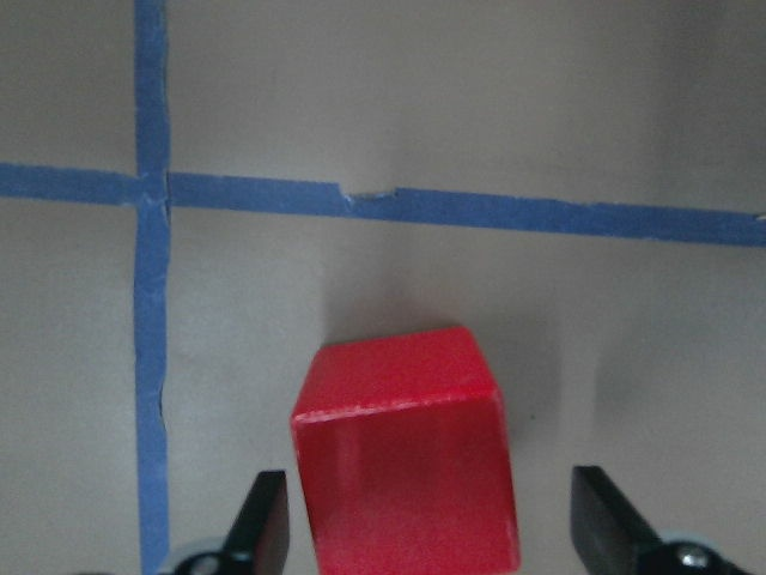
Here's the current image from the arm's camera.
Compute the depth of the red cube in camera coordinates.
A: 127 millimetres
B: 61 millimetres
A
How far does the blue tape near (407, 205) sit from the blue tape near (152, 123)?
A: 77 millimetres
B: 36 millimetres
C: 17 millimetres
A
